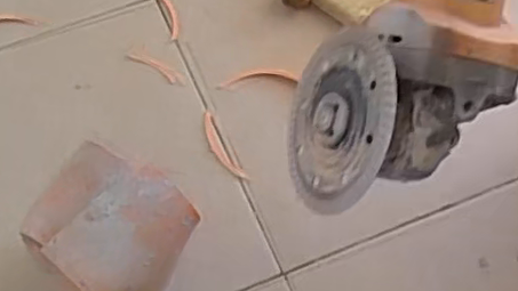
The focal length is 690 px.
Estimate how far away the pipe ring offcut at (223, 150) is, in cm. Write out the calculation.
Edges: (204, 111), (244, 181)
True size ~ 7.1 cm
Apparent size = sqrt((244 - 204)**2 + (181 - 111)**2) = 81 px
Distance = focal length * true size / apparent size = 690 * 7.1 / 81 = 60.5 cm
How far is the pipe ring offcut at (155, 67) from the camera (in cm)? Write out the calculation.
Edges: (129, 53), (182, 83)
True size ~ 5.7 cm
Apparent size = sqrt((182 - 129)**2 + (83 - 53)**2) = 61 px
Distance = focal length * true size / apparent size = 690 * 5.7 / 61 = 64.5 cm
